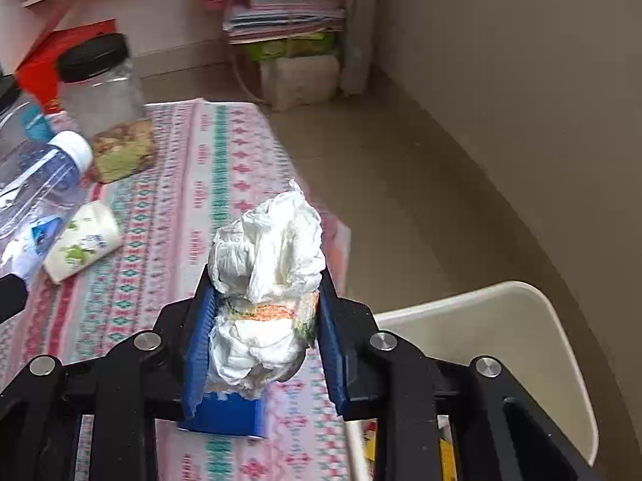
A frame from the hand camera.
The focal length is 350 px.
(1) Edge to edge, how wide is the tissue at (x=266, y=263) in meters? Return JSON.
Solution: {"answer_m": 0.030}
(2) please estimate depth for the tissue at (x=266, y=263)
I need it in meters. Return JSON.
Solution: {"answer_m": 0.098}
